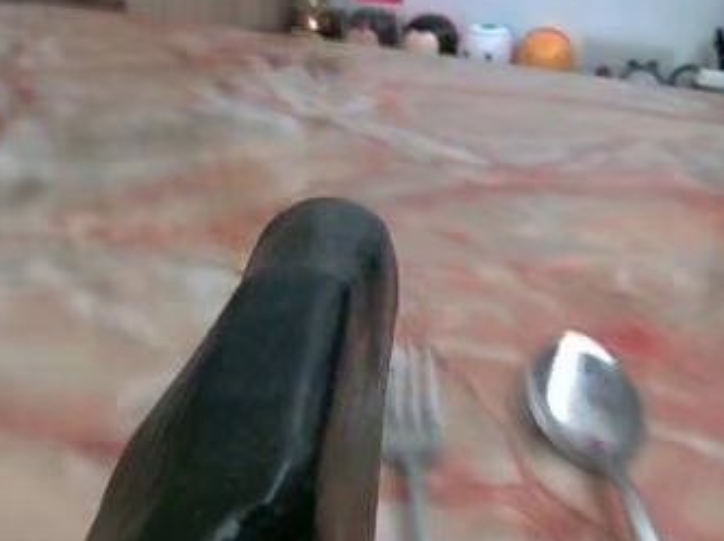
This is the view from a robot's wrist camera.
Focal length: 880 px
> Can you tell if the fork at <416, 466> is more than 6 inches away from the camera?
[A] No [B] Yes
B
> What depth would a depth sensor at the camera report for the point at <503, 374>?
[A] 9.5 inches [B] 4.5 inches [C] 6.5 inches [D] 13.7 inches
D
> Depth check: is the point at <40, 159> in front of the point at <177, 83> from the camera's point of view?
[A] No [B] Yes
B
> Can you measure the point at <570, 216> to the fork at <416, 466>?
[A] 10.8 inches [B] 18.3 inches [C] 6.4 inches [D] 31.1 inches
A
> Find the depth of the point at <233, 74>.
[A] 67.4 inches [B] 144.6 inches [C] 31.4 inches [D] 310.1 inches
C
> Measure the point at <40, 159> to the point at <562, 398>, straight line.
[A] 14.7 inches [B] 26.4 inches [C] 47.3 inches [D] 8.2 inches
A
